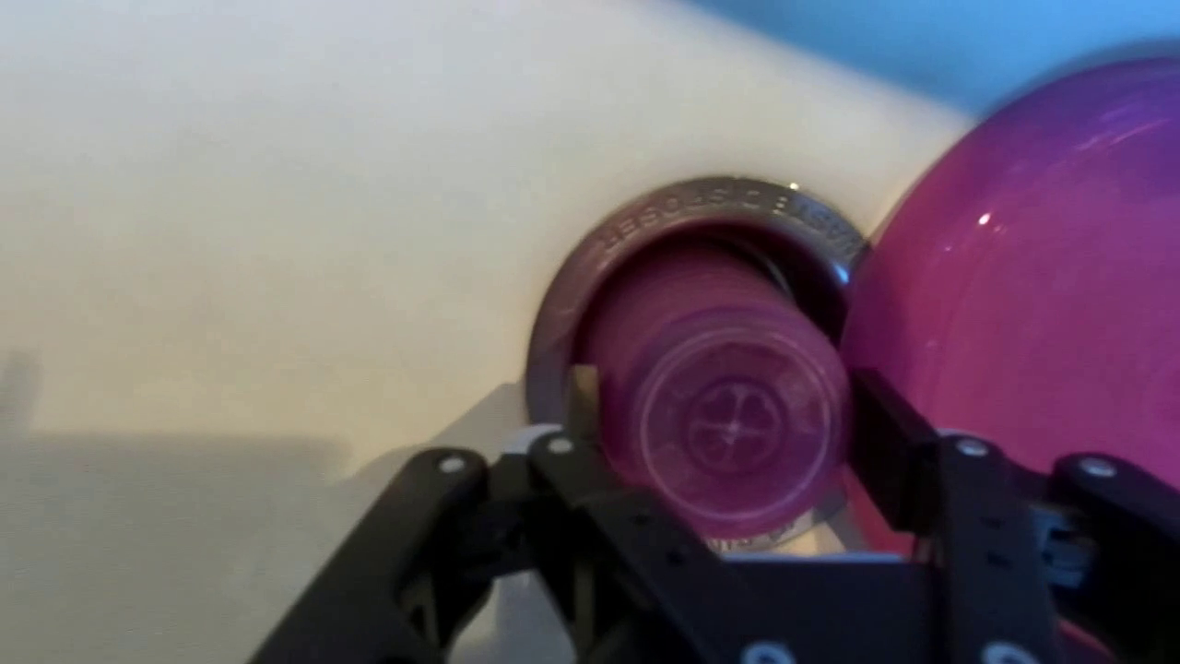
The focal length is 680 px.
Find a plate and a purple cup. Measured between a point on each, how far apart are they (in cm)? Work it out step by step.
Plate: at (1042, 278), depth ≈ 19.1 cm
Purple cup: at (737, 461), depth ≈ 15.2 cm
Gap in the image plane ≈ 10.4 cm
Depth gap = 19.1 - 15.2 = 3.9 cm
Distance = √(gap in the image plane² + depth gap²) = √(10.4² + 3.9²) = 11.1 cm
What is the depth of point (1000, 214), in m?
0.19
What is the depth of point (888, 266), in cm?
19.3
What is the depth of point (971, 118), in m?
0.19
